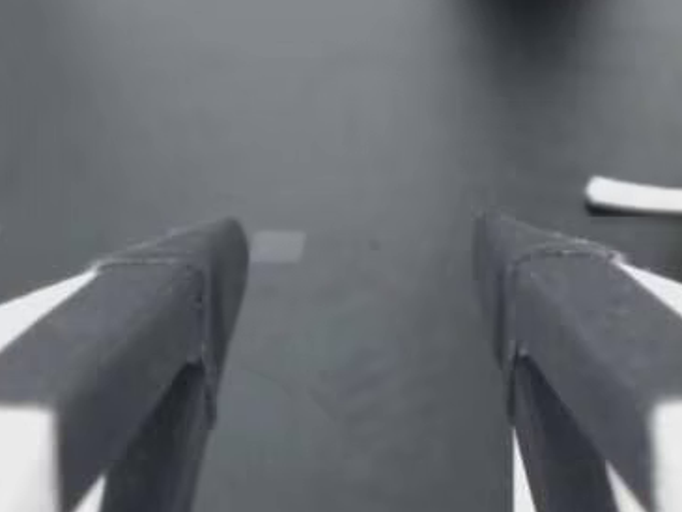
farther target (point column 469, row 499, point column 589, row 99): point column 589, row 99
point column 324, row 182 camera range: 55.4 cm
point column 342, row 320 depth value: 49.4 cm
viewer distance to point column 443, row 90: 59.3 cm
